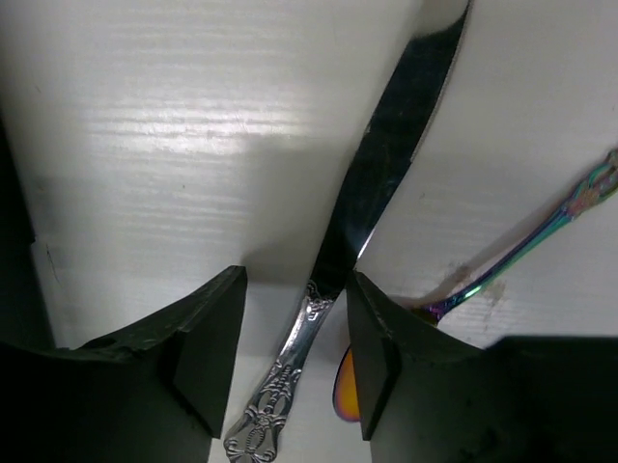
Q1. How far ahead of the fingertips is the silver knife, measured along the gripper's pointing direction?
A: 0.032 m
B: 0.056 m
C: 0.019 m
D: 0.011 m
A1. A

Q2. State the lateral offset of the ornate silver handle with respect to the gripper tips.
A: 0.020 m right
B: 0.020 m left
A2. B

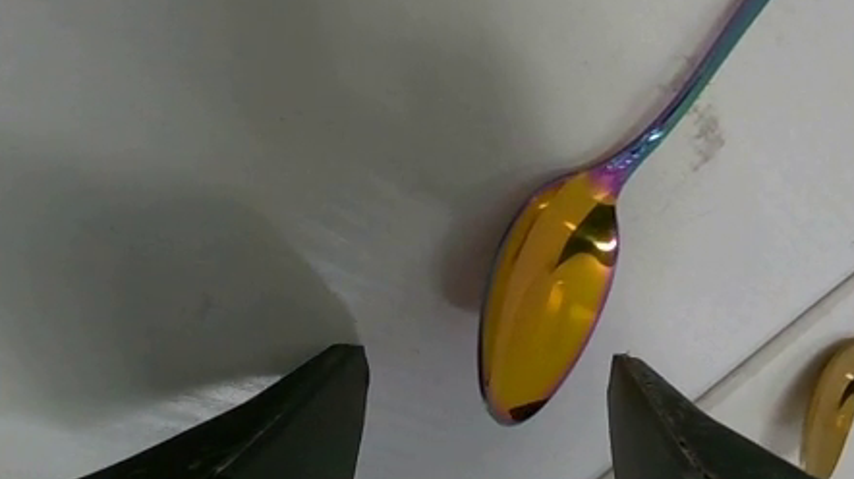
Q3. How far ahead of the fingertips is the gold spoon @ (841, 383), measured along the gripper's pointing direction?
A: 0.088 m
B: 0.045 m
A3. B

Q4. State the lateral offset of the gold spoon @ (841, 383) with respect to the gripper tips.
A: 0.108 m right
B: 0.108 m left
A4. A

